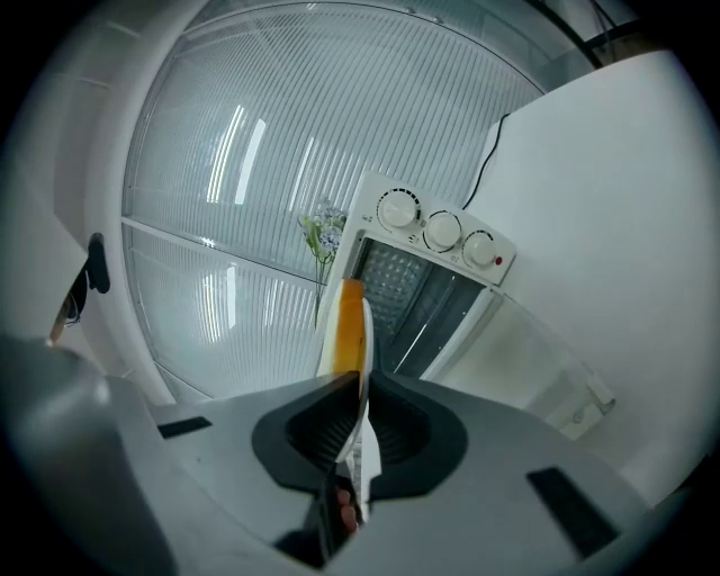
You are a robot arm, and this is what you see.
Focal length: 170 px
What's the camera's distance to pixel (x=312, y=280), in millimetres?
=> 534
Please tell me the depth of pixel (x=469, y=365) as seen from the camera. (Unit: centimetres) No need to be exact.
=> 26
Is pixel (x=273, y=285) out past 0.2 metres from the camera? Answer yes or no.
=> Yes
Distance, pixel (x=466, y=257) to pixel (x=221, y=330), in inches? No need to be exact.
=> 36
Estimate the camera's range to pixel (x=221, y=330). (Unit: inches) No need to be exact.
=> 25
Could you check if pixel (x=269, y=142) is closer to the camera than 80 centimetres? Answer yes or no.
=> Yes
